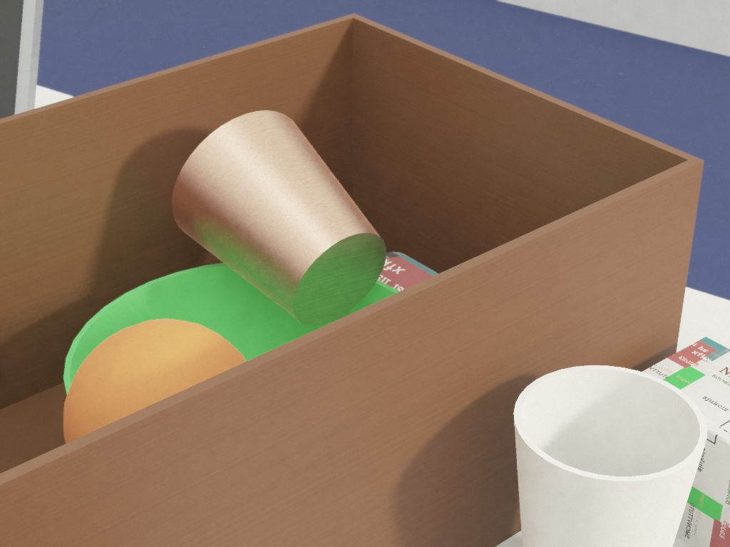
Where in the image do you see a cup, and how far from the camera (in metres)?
(279, 217), 0.708 metres

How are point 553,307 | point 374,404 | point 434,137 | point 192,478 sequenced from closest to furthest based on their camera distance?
point 192,478 → point 374,404 → point 553,307 → point 434,137

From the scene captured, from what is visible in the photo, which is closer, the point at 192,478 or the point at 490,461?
the point at 192,478

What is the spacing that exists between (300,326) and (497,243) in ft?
0.404

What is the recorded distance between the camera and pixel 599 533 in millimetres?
578

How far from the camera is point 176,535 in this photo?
52.7cm

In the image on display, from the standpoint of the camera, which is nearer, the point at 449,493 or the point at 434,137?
the point at 449,493

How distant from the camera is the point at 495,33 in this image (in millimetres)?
3095

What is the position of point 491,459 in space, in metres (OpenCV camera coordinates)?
(0.059, 0.087, 0.651)

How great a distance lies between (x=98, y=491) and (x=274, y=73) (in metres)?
0.374

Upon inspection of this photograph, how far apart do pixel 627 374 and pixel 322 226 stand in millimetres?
174

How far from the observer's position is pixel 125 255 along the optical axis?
78.9 centimetres

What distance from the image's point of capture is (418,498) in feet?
2.047

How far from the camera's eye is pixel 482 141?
30.69 inches

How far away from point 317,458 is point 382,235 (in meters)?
0.335

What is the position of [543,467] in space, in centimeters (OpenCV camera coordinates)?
(7.4, 8.0, 57.4)

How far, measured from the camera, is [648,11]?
3.058 m

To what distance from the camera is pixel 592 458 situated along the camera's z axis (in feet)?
2.117
